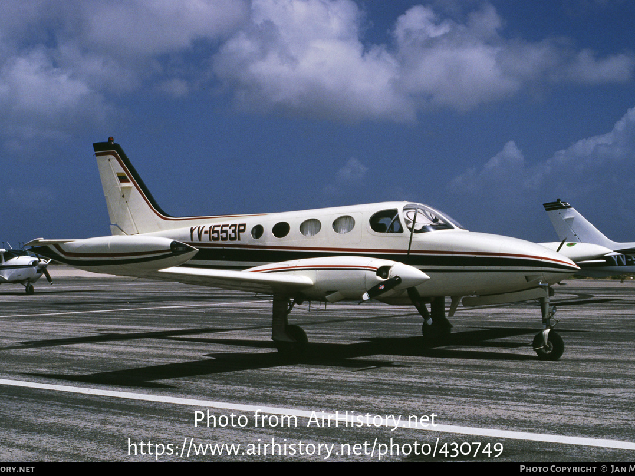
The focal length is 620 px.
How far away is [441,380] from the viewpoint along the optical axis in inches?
374

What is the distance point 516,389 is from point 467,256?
3.34 m

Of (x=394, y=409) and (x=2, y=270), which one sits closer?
(x=394, y=409)

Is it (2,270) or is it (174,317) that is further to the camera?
(2,270)

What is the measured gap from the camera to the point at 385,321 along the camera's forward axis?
19.9 m

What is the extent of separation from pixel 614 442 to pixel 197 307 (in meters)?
21.4

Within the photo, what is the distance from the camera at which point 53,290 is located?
4063 cm

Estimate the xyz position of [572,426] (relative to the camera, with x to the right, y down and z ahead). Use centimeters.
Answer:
(276, 204, 669)

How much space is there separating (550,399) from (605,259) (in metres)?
27.8

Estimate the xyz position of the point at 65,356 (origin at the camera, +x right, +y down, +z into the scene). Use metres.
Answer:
(-5.06, 2.38, 12.39)

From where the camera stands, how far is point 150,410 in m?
7.61

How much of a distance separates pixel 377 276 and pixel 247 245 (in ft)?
12.9

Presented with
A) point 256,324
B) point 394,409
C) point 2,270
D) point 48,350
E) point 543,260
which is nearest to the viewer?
point 394,409

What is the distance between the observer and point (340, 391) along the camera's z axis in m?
8.74

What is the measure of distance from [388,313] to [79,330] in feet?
36.6

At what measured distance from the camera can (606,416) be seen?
710 cm

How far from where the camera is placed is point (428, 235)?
12046mm

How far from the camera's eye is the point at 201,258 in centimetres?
1434

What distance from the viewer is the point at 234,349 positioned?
1350 cm

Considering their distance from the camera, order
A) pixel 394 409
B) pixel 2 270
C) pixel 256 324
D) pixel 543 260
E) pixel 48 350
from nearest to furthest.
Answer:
pixel 394 409 → pixel 543 260 → pixel 48 350 → pixel 256 324 → pixel 2 270

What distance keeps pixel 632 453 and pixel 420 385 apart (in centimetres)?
371

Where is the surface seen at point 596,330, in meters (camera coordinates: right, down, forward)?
(7.44, 2.47, 16.46)
